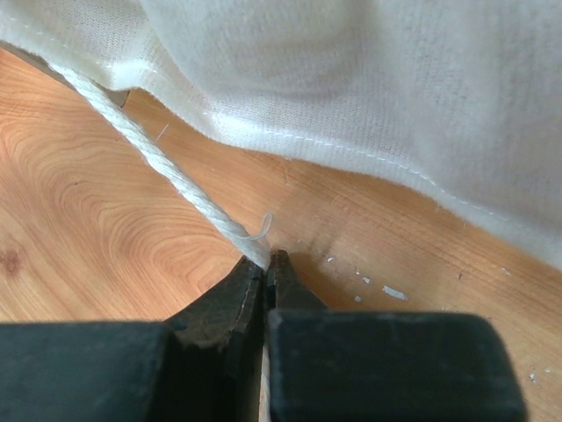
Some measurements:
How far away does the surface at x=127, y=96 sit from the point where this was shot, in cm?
19.8cm
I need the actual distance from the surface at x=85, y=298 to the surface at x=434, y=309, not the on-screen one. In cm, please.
15.7cm
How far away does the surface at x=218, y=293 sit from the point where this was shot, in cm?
9.7cm
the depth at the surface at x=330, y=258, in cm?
14.7cm
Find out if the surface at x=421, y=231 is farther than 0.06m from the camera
Yep
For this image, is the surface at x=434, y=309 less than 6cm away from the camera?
Nope
